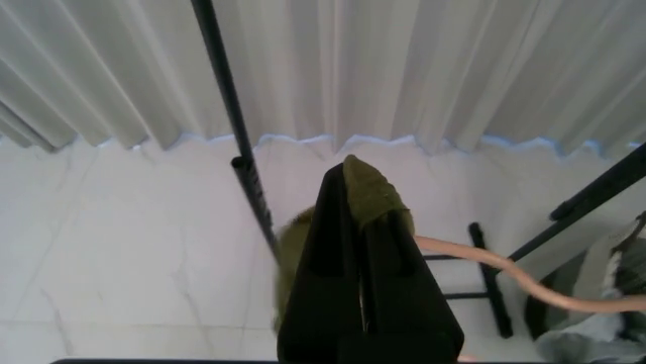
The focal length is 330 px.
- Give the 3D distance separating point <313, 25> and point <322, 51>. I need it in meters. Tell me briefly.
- Point <313, 25> and point <322, 51> sit about 0.09 meters from each other.
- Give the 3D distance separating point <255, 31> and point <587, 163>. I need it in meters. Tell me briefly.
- Point <255, 31> and point <587, 163> sit about 1.49 meters from each other.
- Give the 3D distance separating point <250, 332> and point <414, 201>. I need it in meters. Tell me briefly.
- Point <250, 332> and point <414, 201> sit about 0.79 meters from each other.
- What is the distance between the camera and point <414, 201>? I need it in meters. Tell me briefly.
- In this image, the depth of point <414, 201> is roughly 1.33 meters.
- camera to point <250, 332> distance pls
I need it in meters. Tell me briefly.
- Point <250, 332> appears at a camera distance of 1.09 meters.
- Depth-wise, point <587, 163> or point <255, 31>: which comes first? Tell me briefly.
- Of point <587, 163> and point <255, 31>, nearest the camera position is point <255, 31>.
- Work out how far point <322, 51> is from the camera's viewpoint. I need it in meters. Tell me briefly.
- Seen from the camera, point <322, 51> lies at a depth of 1.11 meters.
